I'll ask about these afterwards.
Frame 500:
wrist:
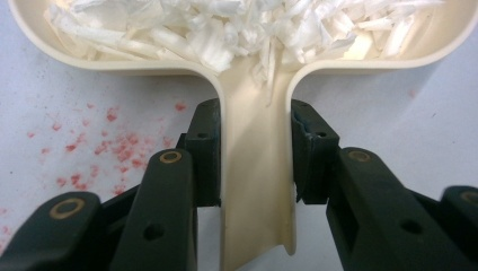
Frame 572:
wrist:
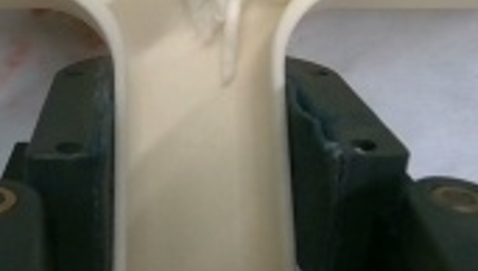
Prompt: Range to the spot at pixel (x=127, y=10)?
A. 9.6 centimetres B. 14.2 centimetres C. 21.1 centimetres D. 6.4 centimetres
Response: A

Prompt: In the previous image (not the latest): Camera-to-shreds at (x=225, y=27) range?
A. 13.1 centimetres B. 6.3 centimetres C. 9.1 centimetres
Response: C

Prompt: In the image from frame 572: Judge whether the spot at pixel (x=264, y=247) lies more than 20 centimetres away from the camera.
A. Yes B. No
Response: B

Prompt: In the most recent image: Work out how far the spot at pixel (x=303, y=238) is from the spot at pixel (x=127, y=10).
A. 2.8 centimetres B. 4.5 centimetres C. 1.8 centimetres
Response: B

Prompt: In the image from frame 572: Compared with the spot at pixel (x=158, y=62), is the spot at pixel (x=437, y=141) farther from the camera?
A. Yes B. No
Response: A

